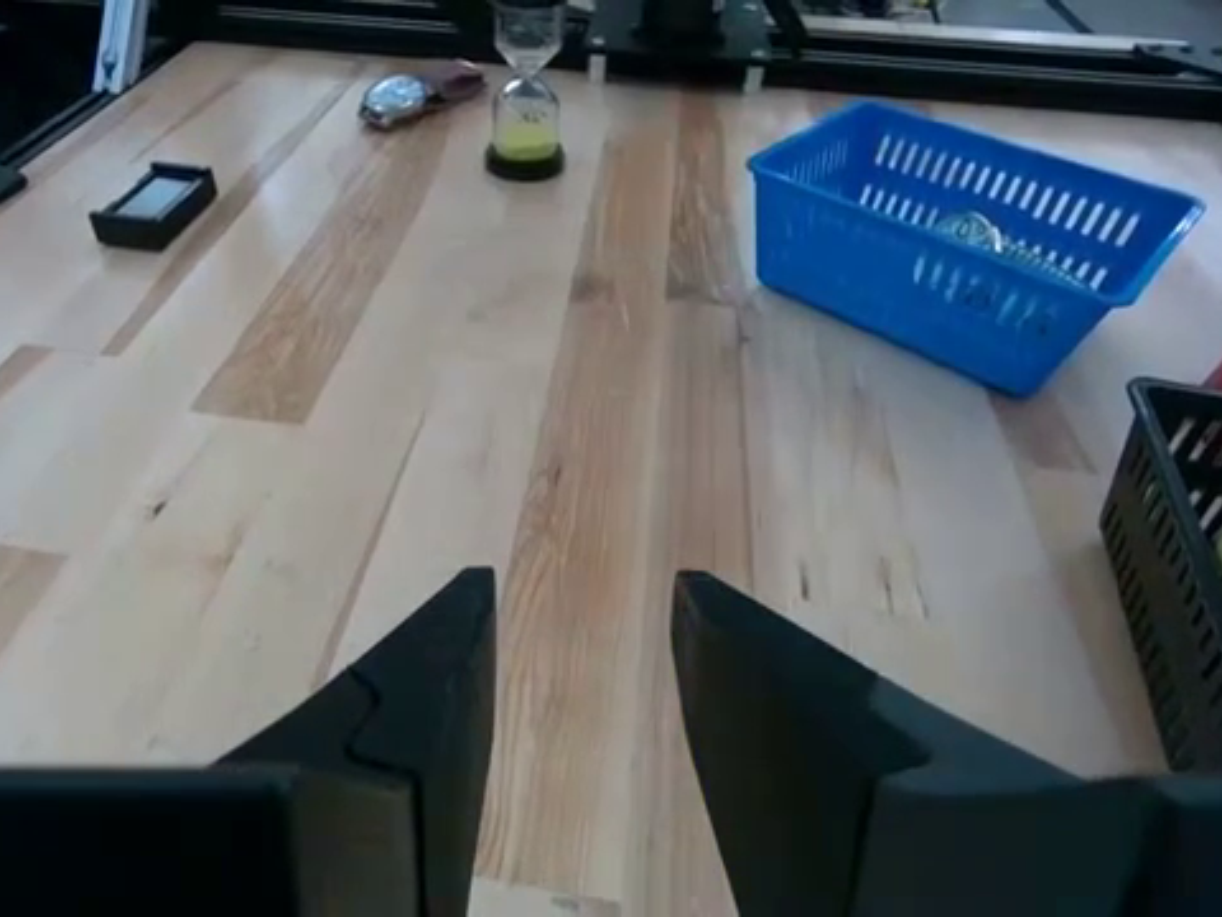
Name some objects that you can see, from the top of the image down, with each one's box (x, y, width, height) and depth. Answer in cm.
- green hourglass: [486, 0, 79, 181], 45.8 cm
- blue plastic basket: [748, 102, 454, 295], 32.6 cm
- small black box: [89, 163, 127, 89], 41.4 cm

